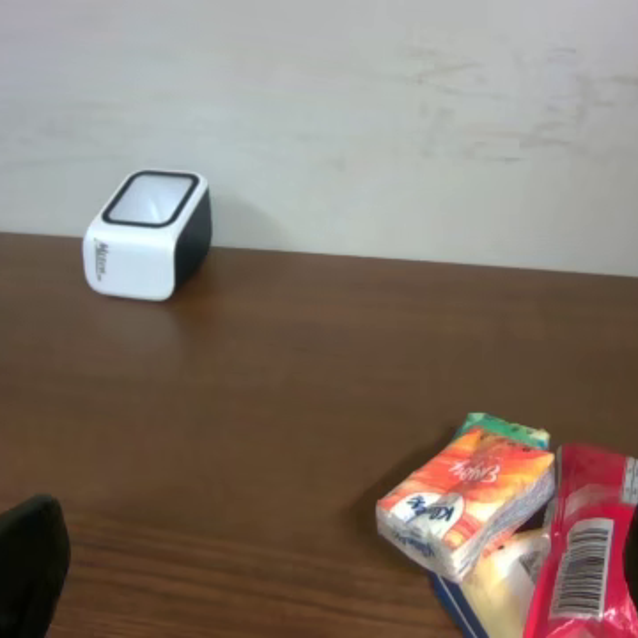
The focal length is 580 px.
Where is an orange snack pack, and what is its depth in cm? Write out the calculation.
Pixel: (474, 495)
Edge pixels: (437, 456), (510, 533)
Span in the image = √((510 - 437)² + (533 - 456)²) = 106 px
Actual span ≈ 5.1 cm
Distance = focal length · actual span / span in the image = 580 · 5.1 / 106 = 27.9 cm
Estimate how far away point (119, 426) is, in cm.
37.8
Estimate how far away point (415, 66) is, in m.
0.538
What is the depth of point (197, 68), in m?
0.566
